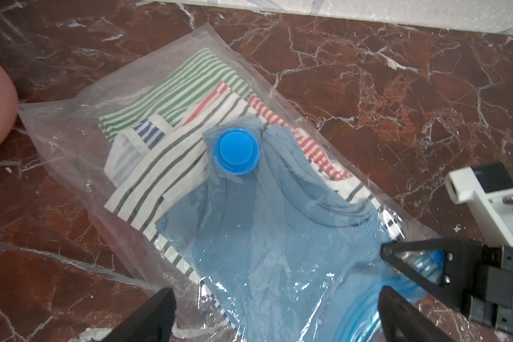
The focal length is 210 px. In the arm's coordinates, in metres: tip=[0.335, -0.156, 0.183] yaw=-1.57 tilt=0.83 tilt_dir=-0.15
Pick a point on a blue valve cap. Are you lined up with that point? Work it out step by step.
Blue valve cap: at (236, 150)
Where the gripper would land if lowered straight down: (253, 275)
Offset right in the image ≈ -0.026 m
Offset up in the image ≈ 0.129 m
Image right, in the arm's axes = (cos(yaw), sin(yaw)) = (cos(-1.57), sin(-1.57)) = (0.001, -1.000)
Image up, in the arm's axes = (-sin(yaw), cos(yaw)) = (1.000, 0.001)
Move = offset right · image right + offset up · image up = -0.026 · (0.001, -1.000) + 0.129 · (1.000, 0.001) = (0.129, 0.026) m
Goal = tip + move = (0.335, -0.156) + (0.129, 0.026) = (0.464, -0.130) m
Length of the move = √(0.129² + 0.026²) = 0.132 m
Lined up (within 0.02 m)? 0.132 ≥ 0.02, so no
